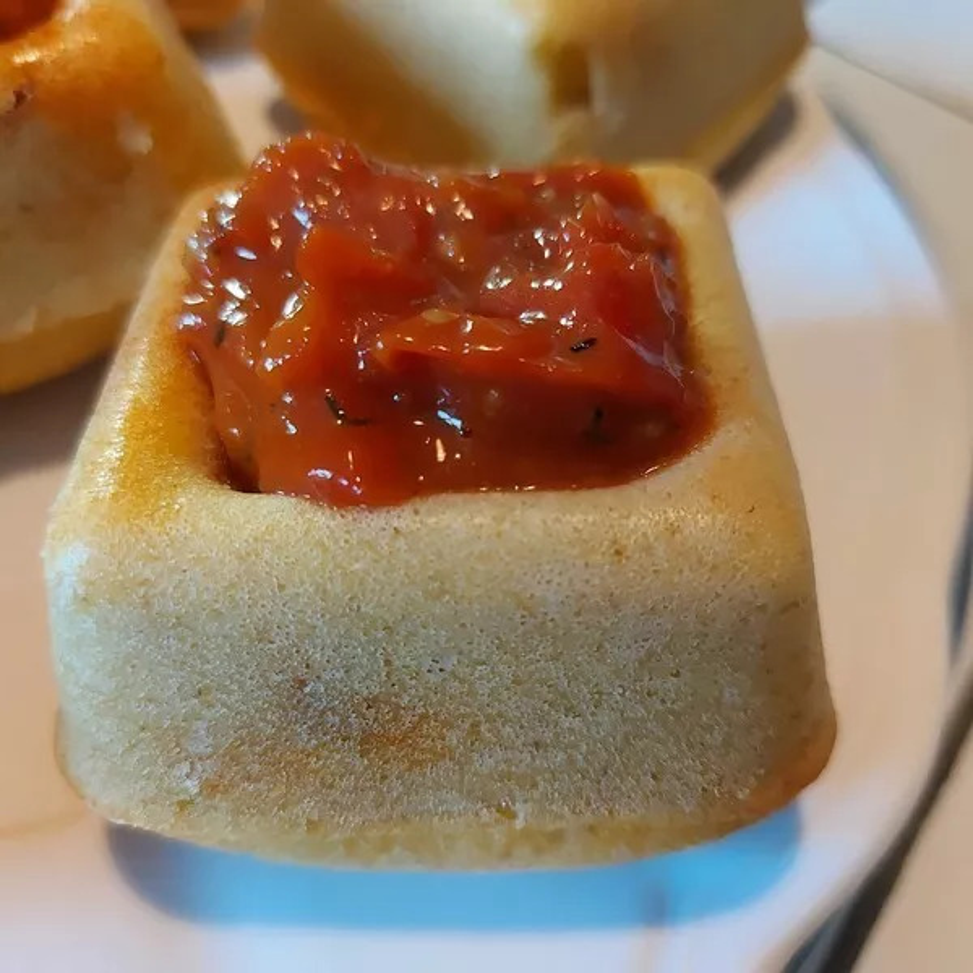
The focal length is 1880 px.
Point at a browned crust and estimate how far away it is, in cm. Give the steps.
Pixel: (513, 589)
Edge pixels: (59, 634), (818, 628)
Apparent size = sqrt((818 - 59)^2 + (634 - 628)^2) = 759 px
Actual size: about 4.8 cm
Depth = focal length * actual size / apparent size = 1880 * 4.8 / 759 = 11.9 cm
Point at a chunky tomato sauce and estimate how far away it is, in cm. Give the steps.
Pixel: (438, 330)
Edge pixels: (185, 310), (686, 349)
Apparent size = sqrt((686 - 185)^2 + (349 - 310)^2) = 503 px
Actual size: about 3.3 cm
Depth = focal length * actual size / apparent size = 1880 * 3.3 / 503 = 12.3 cm
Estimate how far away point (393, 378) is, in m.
0.121
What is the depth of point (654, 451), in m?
0.123
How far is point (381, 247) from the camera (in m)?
0.128
